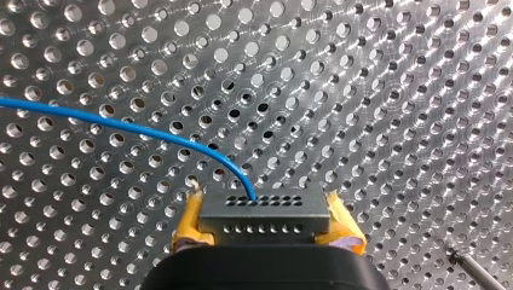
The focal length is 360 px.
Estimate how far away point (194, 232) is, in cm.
11.3
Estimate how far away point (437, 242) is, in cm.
30.1
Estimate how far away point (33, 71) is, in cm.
22.4
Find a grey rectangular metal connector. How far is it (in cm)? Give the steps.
Position in the image: (282, 219)
Edge pixels: (200, 215), (328, 215)
Apparent size = 328 - 200 = 128 px
Actual size: about 3.9 cm
Distance = focal length * actual size / apparent size = 360 * 3.9 / 128 = 11.0 cm
